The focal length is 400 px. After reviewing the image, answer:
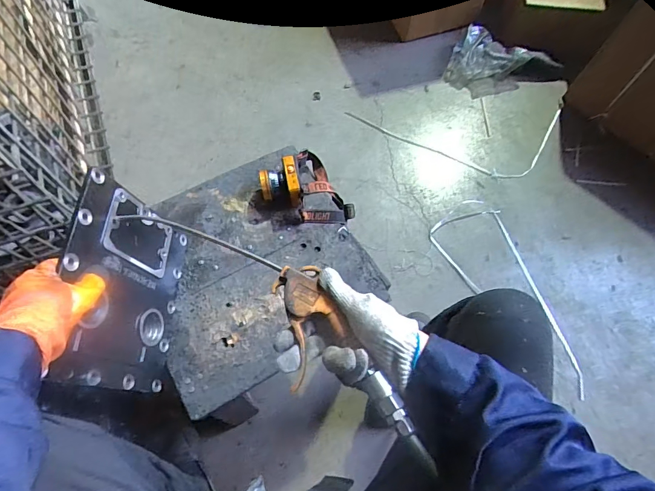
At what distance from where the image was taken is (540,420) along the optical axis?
0.325m

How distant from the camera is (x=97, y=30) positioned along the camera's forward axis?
1259 millimetres

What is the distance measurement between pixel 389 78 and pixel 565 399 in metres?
0.981

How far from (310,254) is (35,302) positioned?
1.276 feet

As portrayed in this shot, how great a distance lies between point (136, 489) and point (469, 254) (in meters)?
0.844

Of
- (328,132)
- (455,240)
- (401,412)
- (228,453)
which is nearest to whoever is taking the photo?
(401,412)

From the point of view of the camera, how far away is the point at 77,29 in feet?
3.433

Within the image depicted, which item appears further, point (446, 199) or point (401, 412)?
point (446, 199)

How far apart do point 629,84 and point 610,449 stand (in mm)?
1000

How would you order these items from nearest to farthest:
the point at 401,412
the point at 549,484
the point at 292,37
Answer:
the point at 549,484
the point at 401,412
the point at 292,37

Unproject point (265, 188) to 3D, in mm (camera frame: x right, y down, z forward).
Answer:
(-103, -94, 665)

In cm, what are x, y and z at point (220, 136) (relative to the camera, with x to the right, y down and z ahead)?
(-30.3, -30.7, 112.6)

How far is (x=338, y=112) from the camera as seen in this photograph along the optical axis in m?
1.171

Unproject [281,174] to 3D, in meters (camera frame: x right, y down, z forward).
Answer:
(-0.078, -0.120, 0.674)

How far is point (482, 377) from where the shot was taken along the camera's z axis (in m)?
0.357

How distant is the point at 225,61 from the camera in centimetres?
123.9

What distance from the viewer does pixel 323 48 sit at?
4.128 ft

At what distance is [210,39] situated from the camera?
4.179ft

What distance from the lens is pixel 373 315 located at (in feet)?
1.251

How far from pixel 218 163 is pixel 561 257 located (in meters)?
0.925

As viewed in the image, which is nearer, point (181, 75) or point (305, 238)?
point (305, 238)

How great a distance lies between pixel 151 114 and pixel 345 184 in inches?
23.72

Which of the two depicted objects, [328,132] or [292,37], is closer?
[328,132]
